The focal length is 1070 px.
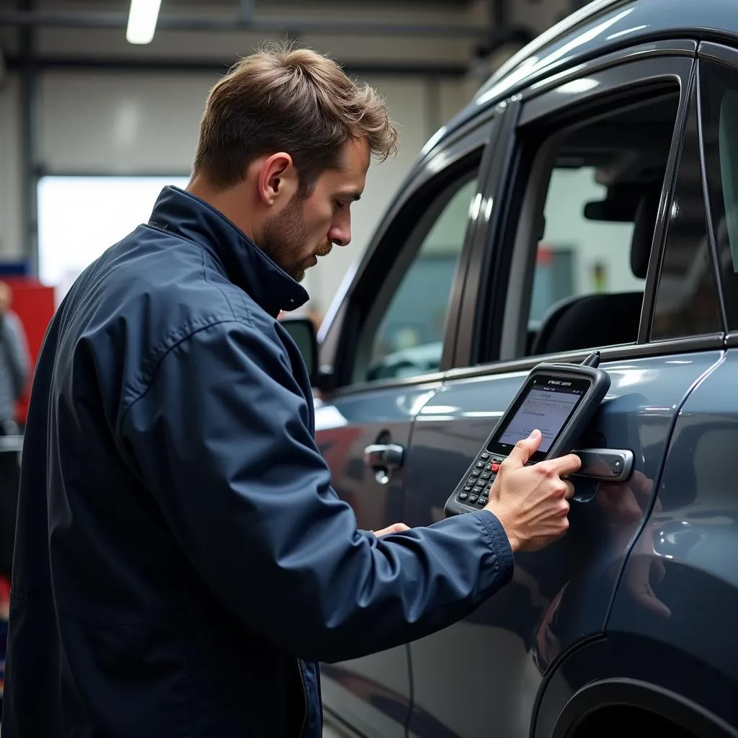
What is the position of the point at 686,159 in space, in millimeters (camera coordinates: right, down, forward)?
(448, -295, 1511)

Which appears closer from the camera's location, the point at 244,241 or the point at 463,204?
the point at 244,241

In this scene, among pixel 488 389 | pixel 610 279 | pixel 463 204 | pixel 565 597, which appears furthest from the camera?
pixel 463 204

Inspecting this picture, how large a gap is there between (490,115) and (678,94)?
605 mm

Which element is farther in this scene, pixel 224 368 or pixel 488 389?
pixel 488 389

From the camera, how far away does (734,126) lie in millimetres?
1452

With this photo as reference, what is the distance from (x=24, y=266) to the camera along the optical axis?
10812 millimetres

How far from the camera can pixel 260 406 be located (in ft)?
4.06

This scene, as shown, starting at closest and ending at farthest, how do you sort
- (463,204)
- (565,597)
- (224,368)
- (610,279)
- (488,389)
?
(224,368) → (565,597) → (488,389) → (610,279) → (463,204)

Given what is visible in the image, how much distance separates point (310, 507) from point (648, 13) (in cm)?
95

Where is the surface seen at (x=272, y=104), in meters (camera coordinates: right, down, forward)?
(-0.13, -0.36, 1.45)

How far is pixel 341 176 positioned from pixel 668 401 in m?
0.54

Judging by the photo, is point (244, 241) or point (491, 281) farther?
point (491, 281)

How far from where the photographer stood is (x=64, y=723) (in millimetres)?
1417

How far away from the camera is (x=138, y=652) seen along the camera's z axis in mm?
1332

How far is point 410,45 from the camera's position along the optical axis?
1368cm

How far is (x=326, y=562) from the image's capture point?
4.09 feet

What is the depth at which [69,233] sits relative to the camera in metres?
12.9

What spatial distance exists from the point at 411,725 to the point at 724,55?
1.27 metres

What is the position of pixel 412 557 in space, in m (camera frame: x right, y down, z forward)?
(0.05, 0.24, 1.34)

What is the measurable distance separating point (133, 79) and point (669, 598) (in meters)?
12.8

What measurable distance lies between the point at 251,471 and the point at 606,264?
951 cm

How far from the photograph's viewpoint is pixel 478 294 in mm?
2137
